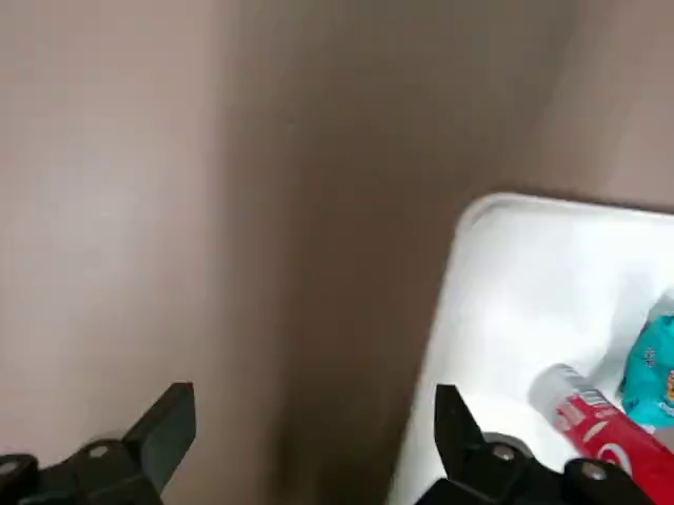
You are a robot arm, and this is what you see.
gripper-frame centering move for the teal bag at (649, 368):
270 millimetres right and 67 millimetres down.
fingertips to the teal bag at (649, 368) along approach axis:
187 millimetres.
